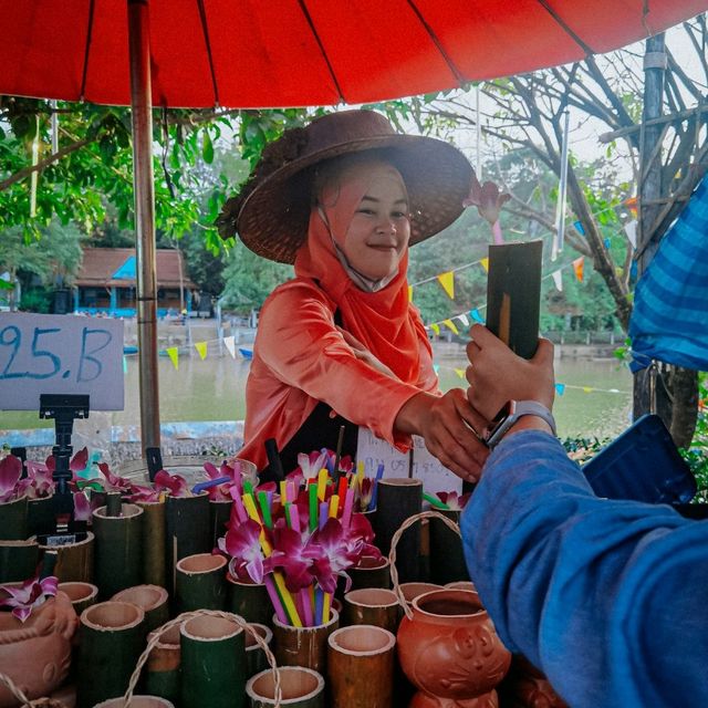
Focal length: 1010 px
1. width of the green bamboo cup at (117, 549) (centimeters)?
5.3 cm
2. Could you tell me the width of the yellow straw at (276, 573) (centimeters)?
0.9 cm
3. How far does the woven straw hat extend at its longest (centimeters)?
43.1 cm
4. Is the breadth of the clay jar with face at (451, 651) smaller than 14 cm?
Yes
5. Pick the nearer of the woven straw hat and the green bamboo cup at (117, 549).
The green bamboo cup
